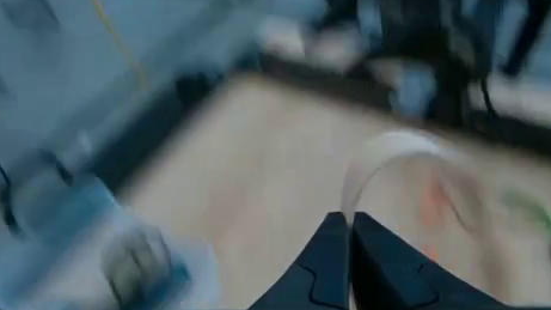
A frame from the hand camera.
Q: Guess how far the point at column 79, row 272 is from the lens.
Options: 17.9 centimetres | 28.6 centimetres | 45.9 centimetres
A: 45.9 centimetres
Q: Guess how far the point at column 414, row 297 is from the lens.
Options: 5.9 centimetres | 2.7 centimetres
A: 5.9 centimetres
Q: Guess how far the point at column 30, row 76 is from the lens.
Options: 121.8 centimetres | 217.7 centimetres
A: 217.7 centimetres
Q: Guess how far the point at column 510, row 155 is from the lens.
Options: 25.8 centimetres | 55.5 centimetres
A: 55.5 centimetres
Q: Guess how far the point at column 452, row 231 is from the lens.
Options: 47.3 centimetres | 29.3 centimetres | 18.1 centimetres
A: 47.3 centimetres
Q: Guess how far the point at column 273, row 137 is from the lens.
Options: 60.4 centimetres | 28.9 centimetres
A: 60.4 centimetres
